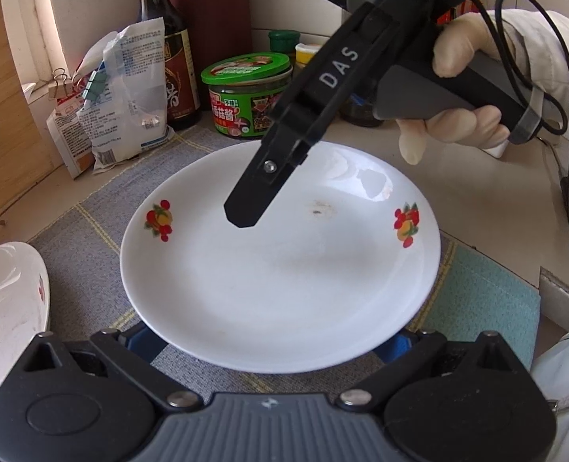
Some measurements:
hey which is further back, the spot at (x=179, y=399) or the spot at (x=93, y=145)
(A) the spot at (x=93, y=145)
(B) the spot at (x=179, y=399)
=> (A)
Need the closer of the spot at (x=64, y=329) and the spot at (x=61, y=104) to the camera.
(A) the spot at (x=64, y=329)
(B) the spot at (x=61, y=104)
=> (A)
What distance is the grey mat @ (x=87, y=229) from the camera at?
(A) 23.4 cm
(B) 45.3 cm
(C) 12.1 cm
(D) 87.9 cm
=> (A)
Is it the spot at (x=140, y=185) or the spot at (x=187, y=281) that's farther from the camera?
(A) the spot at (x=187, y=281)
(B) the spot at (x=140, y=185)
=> (B)
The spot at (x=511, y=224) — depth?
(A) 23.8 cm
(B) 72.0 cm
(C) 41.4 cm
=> (A)
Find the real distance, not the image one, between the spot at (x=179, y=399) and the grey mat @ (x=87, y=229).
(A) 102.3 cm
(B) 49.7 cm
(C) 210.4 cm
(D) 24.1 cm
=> (D)
